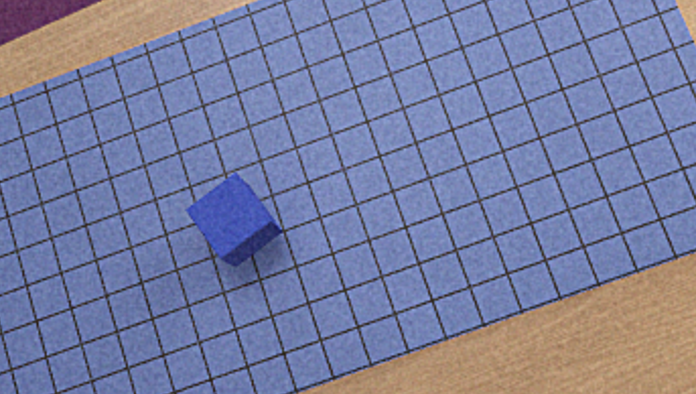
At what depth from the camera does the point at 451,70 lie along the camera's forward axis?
432mm

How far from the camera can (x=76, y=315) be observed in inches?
16.80

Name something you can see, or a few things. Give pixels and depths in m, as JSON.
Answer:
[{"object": "block", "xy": [234, 220], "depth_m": 0.395}]

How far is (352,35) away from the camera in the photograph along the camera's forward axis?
0.443 meters

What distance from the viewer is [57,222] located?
1.443ft

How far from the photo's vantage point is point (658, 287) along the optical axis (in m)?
0.396

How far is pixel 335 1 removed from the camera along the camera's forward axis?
44.9 centimetres

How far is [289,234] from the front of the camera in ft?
1.387

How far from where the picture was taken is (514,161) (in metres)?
0.417
